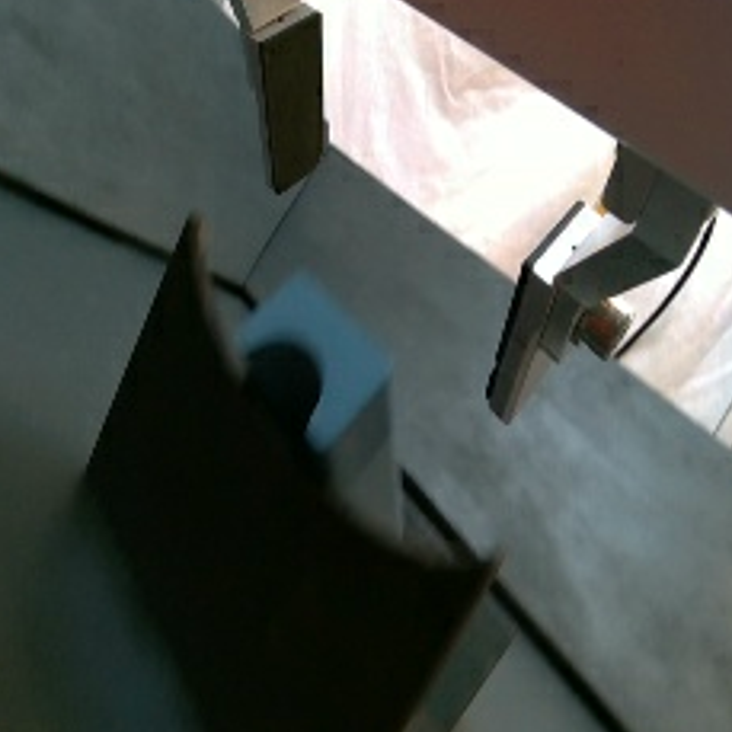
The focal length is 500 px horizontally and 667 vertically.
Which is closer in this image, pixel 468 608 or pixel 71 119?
pixel 468 608

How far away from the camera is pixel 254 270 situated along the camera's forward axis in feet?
1.564

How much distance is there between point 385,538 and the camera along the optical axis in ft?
0.359

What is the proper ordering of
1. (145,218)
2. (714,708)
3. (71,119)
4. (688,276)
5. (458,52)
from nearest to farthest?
(714,708) → (71,119) → (145,218) → (688,276) → (458,52)

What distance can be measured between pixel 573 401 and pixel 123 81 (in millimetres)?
392

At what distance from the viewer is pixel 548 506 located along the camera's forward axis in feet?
1.123

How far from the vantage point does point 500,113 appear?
0.626m

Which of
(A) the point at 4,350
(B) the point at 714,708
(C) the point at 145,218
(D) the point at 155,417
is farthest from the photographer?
(C) the point at 145,218

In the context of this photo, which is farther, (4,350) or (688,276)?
(688,276)

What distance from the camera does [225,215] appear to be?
1.474 ft

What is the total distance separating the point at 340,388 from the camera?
121mm

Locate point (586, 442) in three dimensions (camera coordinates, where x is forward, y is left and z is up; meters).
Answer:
(0.372, -0.163, -0.043)

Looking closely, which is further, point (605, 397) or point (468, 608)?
point (605, 397)

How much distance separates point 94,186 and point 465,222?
419 millimetres

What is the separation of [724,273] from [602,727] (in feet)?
1.174

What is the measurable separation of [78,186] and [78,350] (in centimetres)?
15.5

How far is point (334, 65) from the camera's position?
0.759m

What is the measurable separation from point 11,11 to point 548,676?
0.442 m

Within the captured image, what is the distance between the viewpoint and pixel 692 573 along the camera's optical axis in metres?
0.319

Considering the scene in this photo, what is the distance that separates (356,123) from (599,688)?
618 millimetres

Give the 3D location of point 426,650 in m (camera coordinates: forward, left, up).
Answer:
(0.101, -0.012, -0.043)

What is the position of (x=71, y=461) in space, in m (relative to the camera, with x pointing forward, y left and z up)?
(0.167, 0.100, -0.024)

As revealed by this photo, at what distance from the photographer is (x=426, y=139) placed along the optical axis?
0.668 meters
